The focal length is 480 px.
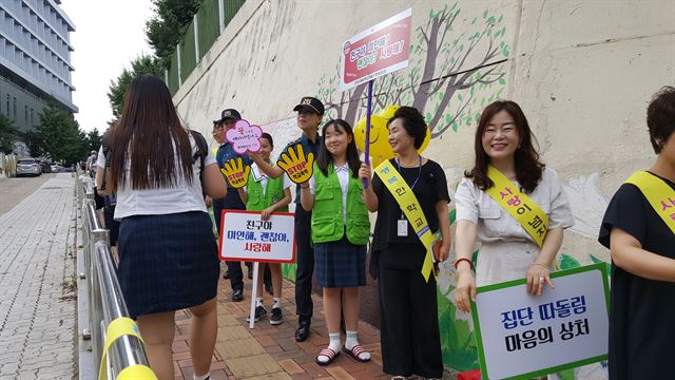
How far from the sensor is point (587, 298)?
6.94 ft

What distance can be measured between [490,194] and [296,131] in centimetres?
415

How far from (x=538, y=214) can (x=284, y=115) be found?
498 cm

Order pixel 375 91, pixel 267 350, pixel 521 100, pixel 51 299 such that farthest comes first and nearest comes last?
pixel 51 299 > pixel 375 91 > pixel 267 350 > pixel 521 100

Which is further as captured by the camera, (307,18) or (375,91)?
(307,18)

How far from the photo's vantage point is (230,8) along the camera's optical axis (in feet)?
38.0

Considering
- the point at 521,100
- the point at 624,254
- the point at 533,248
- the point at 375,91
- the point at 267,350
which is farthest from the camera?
the point at 375,91

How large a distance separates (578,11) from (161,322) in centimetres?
283

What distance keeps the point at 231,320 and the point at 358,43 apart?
283 cm

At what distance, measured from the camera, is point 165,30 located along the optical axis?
23172 mm

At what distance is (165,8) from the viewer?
21672 millimetres

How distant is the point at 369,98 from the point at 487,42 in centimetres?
89

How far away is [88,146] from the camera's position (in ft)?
204

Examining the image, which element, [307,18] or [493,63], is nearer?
[493,63]

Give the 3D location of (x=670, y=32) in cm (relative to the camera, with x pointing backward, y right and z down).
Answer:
(-241, 166, -79)

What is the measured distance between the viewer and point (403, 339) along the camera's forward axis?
117 inches

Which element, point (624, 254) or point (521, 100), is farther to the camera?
point (521, 100)

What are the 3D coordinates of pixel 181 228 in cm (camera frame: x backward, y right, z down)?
(-237, -76, 19)

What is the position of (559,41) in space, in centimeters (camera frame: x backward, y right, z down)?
(-277, 128, -85)

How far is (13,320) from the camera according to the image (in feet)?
16.4

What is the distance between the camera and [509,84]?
2982 millimetres

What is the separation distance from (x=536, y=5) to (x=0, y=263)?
8484 mm

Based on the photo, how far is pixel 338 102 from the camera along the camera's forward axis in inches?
204
